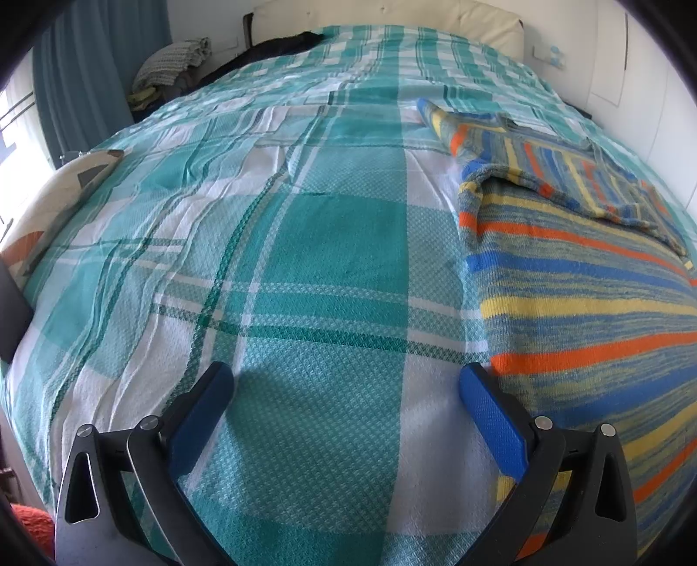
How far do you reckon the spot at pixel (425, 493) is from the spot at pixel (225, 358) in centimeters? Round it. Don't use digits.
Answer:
Nine centimetres
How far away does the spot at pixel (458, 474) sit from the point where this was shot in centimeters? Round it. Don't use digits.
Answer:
Seven centimetres
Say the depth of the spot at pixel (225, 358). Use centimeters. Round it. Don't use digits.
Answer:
Ten centimetres
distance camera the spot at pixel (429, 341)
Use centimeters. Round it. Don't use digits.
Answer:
Ten centimetres
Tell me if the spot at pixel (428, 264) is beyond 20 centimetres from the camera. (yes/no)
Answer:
No
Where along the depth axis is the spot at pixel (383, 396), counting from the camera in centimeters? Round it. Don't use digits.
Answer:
Nine centimetres
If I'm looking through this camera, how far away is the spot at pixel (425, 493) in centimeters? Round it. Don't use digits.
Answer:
Seven centimetres
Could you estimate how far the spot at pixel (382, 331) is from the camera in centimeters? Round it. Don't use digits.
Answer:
Eleven centimetres
